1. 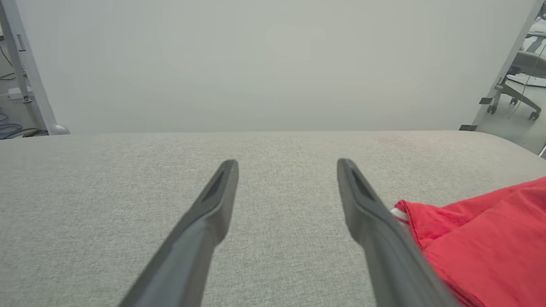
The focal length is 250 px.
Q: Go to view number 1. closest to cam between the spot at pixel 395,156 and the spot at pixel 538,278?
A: the spot at pixel 538,278
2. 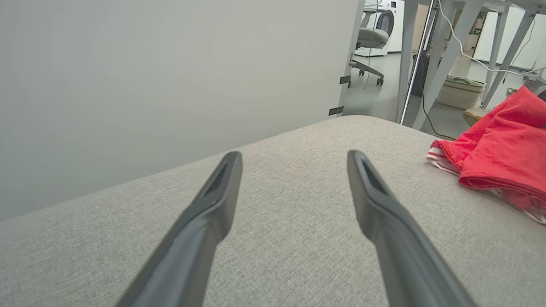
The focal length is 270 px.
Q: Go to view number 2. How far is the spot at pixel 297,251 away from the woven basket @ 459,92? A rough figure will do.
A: roughly 2.08 metres
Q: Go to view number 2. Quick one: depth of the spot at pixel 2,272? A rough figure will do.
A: roughly 0.19 metres
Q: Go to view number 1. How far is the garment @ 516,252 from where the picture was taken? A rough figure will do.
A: roughly 0.22 metres
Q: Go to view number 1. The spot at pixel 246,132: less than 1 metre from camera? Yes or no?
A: yes
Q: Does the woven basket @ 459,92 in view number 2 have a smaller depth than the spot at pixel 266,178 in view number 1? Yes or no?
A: no
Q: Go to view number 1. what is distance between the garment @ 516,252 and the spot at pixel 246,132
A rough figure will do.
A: roughly 0.37 metres
